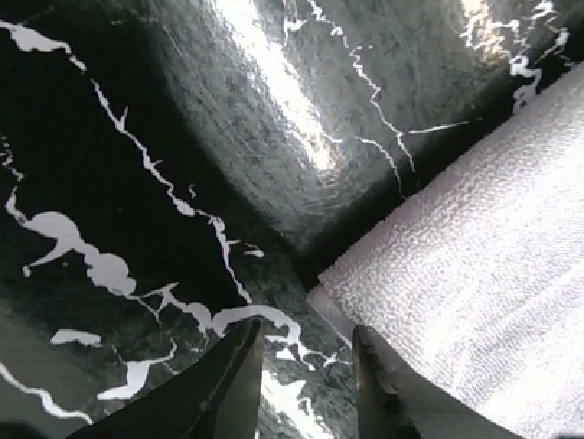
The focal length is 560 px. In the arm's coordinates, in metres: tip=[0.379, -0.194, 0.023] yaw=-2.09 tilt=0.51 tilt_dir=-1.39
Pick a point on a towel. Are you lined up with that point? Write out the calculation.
Towel: at (576, 280)
Going straight down, the gripper lands at: (291, 315)
Error right in the picture ≈ 0.096 m
Error up in the picture ≈ -0.004 m
Picture right, in the arm's axes = (cos(yaw), sin(yaw)) = (cos(-2.09), sin(-2.09)) = (-0.496, -0.868)
Picture up, in the arm's axes = (-sin(yaw), cos(yaw)) = (0.868, -0.496)
Move = error right × picture right + error up × picture up = 0.096 × (-0.496, -0.868) + (-0.004) × (0.868, -0.496) = (-0.051, -0.081) m
Target = tip + move = (0.379, -0.194) + (-0.051, -0.081) = (0.328, -0.275) m
Length of the move = √((-0.051)² + (-0.081)²) = 0.096 m
Lined up (within 0.02 m)? 0.096 ≥ 0.02, so no
